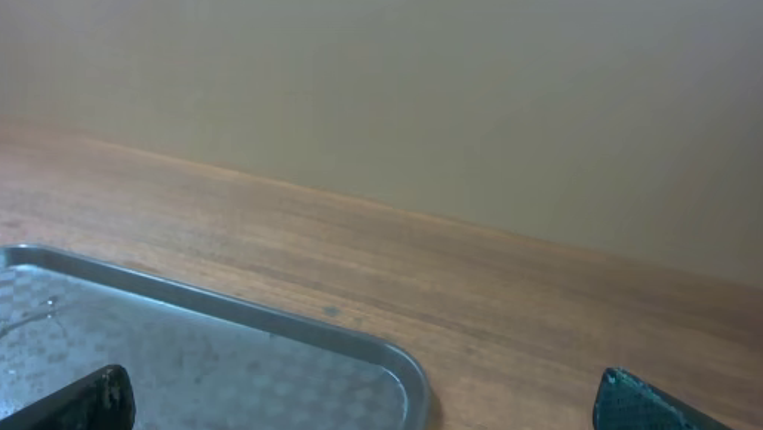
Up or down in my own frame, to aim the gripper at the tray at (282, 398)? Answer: down
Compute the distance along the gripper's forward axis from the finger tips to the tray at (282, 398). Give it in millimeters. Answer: 174 mm
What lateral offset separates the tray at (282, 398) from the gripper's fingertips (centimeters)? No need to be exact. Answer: left: 6 cm
